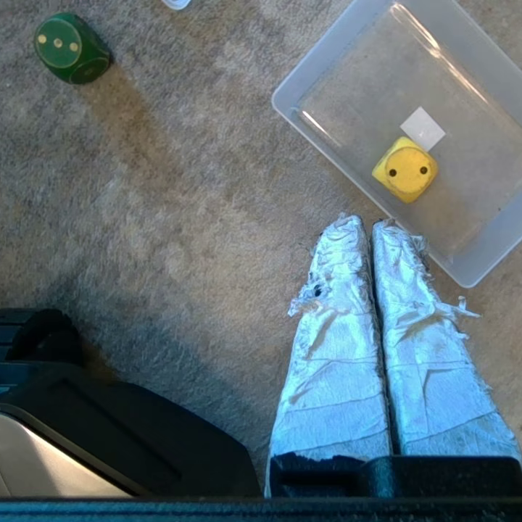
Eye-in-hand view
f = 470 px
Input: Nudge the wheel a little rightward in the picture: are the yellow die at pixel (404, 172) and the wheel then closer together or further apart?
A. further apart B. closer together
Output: B
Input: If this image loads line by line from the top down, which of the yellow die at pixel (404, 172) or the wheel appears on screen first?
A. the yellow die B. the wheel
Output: A
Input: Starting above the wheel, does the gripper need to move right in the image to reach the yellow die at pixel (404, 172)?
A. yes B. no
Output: A
